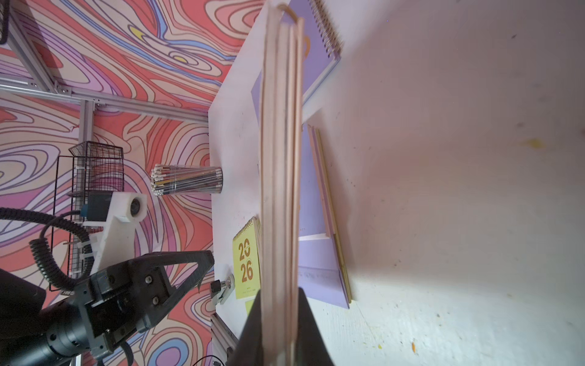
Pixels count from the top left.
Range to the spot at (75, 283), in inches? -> 7.8in
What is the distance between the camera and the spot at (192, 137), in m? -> 0.835m
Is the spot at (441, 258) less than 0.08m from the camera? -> no
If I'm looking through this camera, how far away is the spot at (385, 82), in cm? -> 21.1cm
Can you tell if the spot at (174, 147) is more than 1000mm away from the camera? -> no
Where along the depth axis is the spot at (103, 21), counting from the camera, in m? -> 0.461m
